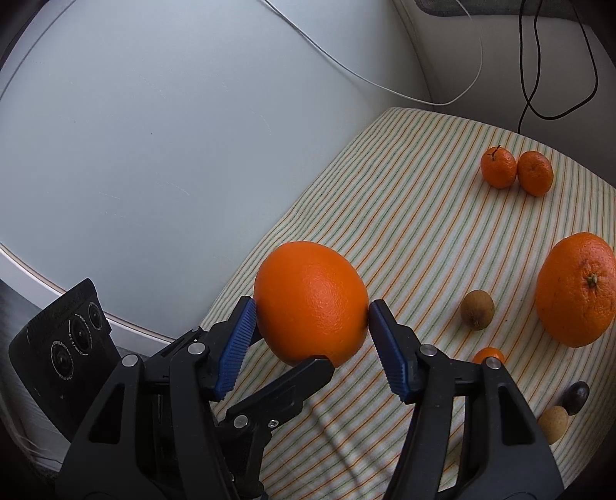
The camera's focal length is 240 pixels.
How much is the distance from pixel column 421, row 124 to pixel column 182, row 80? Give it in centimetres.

27.7 centimetres.

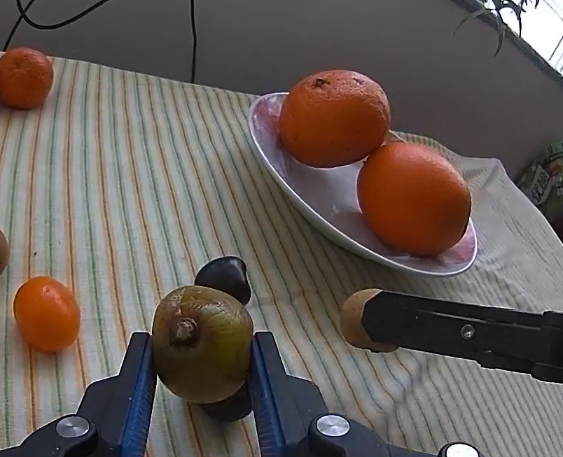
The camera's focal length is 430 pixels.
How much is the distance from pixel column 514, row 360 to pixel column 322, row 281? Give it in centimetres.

12.6 centimetres.

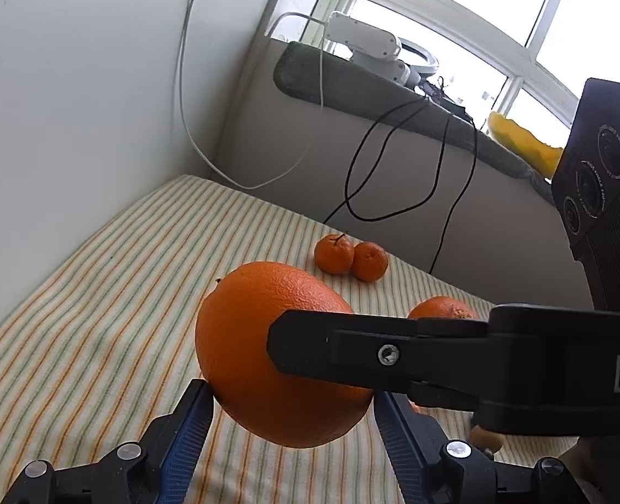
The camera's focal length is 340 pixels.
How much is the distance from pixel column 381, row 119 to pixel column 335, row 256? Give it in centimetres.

26.2 centimetres.

